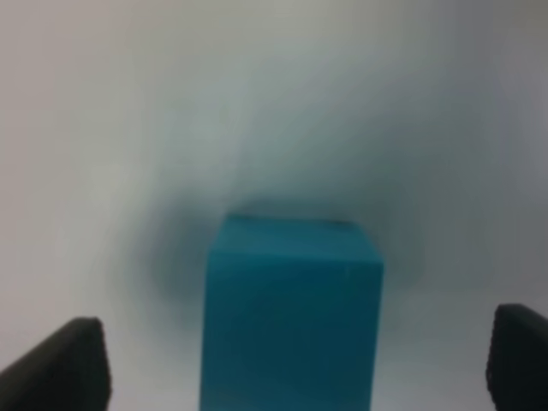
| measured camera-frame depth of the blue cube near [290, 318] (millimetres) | 115 |
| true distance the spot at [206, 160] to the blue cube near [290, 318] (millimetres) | 55 |
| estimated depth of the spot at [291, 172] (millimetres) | 150 |
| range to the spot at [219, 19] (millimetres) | 142 |
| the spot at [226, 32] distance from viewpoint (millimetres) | 143 |
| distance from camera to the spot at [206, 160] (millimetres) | 149 |
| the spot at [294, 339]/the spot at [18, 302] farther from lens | spot at [18, 302] |
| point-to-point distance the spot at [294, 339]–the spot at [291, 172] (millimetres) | 52 |
